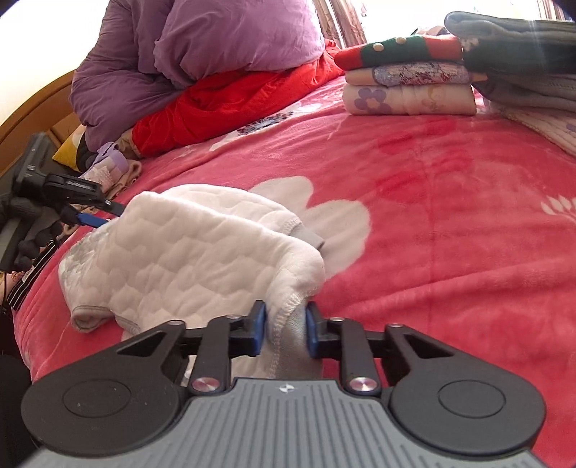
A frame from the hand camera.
(1) ok so the spot at pixel x=179, y=49 and the pink floral blanket seen at x=432, y=223, which one is further away from the camera in this shot
Solution: spot at pixel x=179, y=49
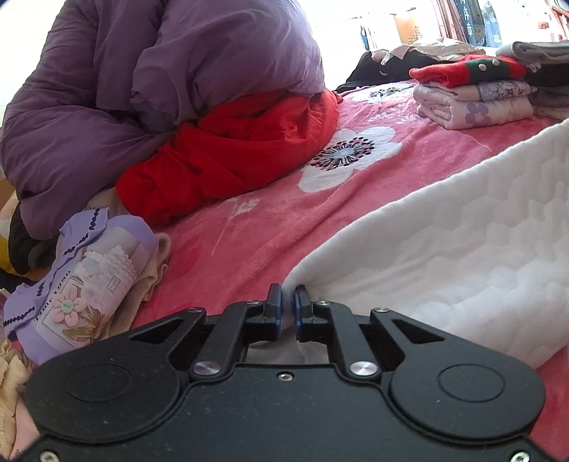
(2) ok so the purple duvet seen at x=160, y=78 and the white quilted garment seen at x=444, y=256, which one is further away from the camera in this shot
Solution: purple duvet
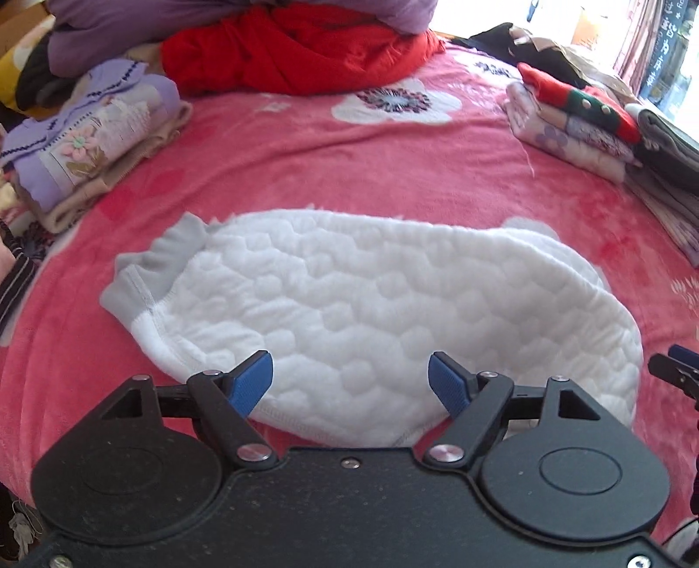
(3) ok so the spot at pixel x=422, y=80 and the spot at pixel x=88, y=219, which one is further away from the camera in this shot
Solution: spot at pixel x=422, y=80
